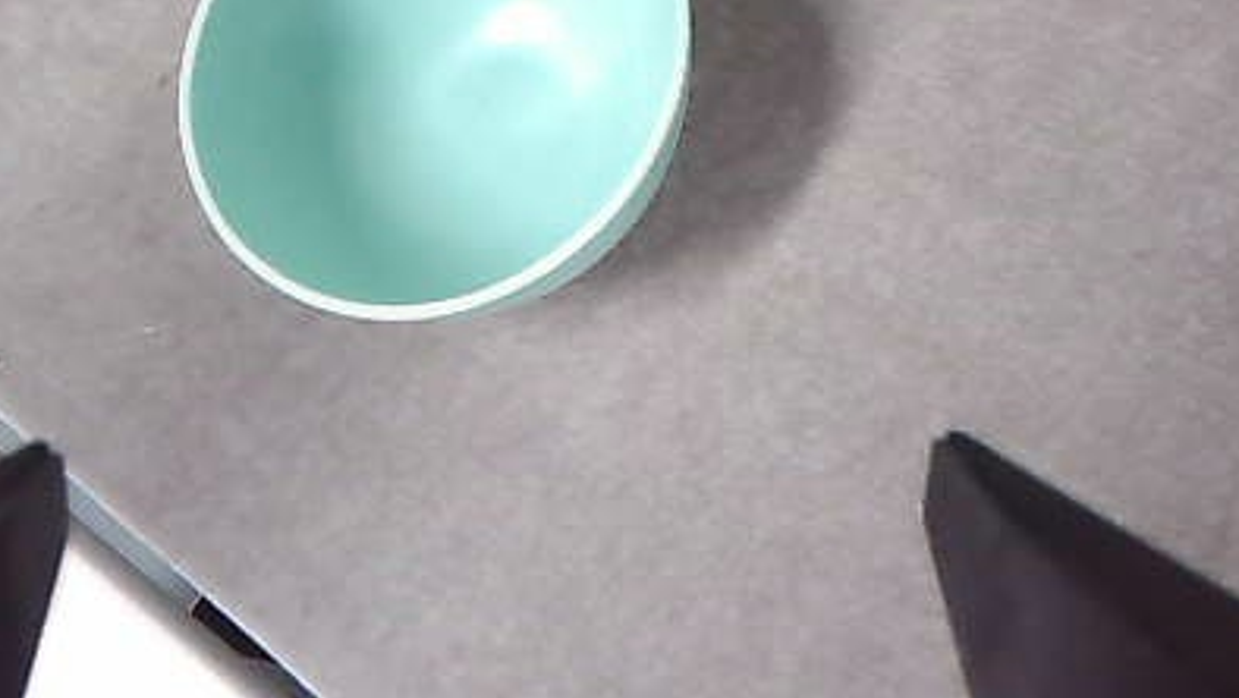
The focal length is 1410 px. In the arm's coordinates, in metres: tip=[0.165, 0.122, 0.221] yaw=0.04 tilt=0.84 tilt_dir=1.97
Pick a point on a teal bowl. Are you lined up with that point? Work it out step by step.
Teal bowl: pixel (432, 83)
Where the gripper would land, going straight down: (838, 647)
Error right in the picture ~ -0.091 m
Error up in the picture ~ 0.138 m
Picture right, in the arm's axes = (cos(yaw), sin(yaw)) = (cos(0.04), sin(0.04)) = (0.999, 0.040)
Picture up, in the arm's axes = (-sin(yaw), cos(yaw)) = (-0.040, 0.999)
Move = error right * picture right + error up * picture up = -0.091 * (0.999, 0.040) + 0.138 * (-0.040, 0.999) = (-0.096, 0.134) m
Target = tip + move = (0.165, 0.122) + (-0.096, 0.134) = (0.069, 0.256) m
Length of the move = sqrt((-0.096)**2 + 0.134**2) = 0.165 m
Lined up (within 0.02 m)? 0.165 >= 0.02, so no
